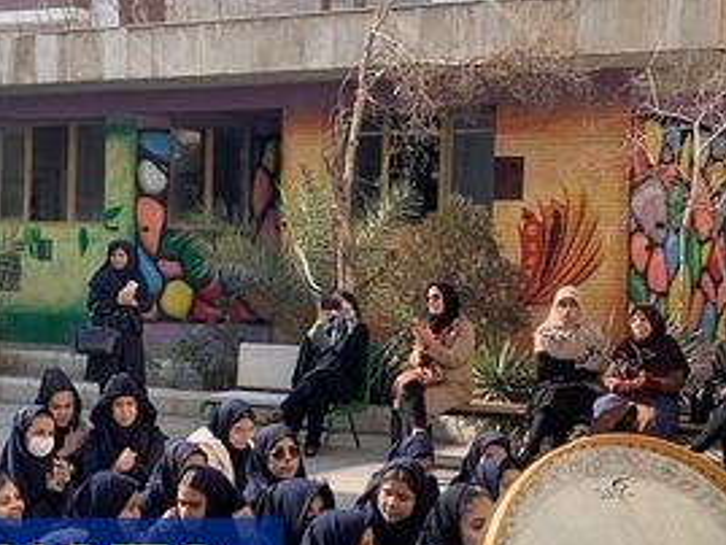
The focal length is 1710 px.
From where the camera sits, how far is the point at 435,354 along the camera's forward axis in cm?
1187

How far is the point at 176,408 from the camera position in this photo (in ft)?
49.9

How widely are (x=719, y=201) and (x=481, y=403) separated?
461 centimetres

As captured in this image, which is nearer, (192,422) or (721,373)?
(721,373)

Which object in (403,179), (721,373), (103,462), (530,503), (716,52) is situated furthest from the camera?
(403,179)

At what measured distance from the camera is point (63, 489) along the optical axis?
854cm

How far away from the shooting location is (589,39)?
572 inches

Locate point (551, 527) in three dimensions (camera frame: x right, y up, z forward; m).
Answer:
(0.41, -0.56, 3.73)

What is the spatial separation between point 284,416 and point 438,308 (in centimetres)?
172

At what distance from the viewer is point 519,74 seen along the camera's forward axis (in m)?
15.0

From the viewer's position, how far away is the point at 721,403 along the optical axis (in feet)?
35.8

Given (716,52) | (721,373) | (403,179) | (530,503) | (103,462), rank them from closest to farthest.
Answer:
1. (530,503)
2. (103,462)
3. (721,373)
4. (716,52)
5. (403,179)

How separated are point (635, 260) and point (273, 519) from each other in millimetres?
9314

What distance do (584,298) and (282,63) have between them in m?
3.70

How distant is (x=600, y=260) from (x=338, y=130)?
9.14ft

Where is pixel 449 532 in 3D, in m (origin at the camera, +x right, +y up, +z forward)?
(0.33, -0.98, 6.43)

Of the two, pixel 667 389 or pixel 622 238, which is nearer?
pixel 667 389

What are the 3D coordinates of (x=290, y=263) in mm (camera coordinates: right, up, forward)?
(-696, 89, 16280)

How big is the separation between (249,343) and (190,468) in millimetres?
9072

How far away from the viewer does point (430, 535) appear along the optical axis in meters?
6.48

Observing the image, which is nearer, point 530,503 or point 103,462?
point 530,503

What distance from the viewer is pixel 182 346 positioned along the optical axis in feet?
53.2

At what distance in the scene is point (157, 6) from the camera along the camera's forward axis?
36.5 m
